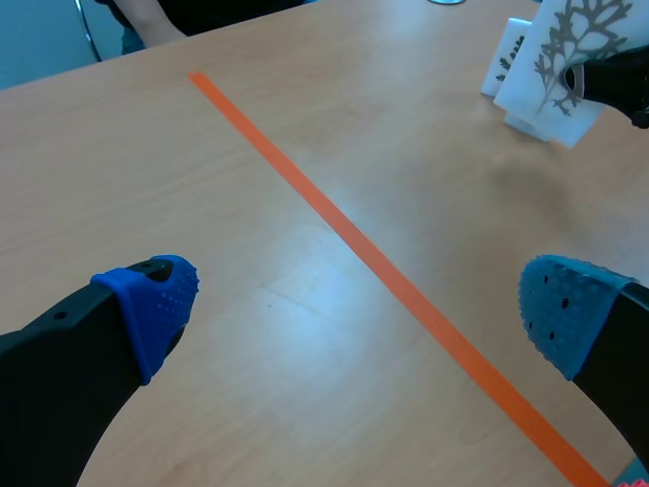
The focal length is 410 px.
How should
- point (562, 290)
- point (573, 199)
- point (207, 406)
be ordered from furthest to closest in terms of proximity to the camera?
point (573, 199), point (207, 406), point (562, 290)

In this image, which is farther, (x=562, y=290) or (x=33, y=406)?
(x=562, y=290)

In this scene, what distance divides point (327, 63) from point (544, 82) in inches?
11.66

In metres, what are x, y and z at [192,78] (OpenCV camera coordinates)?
(-0.171, -0.214, 0.538)

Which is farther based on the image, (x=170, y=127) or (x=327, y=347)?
(x=170, y=127)

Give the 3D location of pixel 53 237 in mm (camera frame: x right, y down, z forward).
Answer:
(-248, -5, 375)

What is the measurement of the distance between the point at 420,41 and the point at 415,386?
1.728 ft

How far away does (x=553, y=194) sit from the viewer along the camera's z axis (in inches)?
16.93

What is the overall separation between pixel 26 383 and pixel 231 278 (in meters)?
0.292

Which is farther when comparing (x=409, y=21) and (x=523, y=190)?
(x=409, y=21)

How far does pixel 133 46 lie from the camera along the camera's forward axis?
2.700 feet

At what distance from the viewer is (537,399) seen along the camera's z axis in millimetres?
296

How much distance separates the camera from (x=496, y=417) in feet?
0.945

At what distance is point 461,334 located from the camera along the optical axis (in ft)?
1.075

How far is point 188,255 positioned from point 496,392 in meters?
0.275

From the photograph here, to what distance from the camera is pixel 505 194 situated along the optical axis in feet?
1.404

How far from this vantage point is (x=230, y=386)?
29.7cm

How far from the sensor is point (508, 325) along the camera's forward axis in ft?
1.093

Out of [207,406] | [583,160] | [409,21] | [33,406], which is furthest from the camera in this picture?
[409,21]

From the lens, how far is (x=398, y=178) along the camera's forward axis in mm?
436

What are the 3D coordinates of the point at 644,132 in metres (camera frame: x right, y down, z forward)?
(0.393, -0.136, 0.504)

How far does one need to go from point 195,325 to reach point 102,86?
14.67 inches

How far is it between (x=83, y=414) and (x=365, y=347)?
10.23 inches
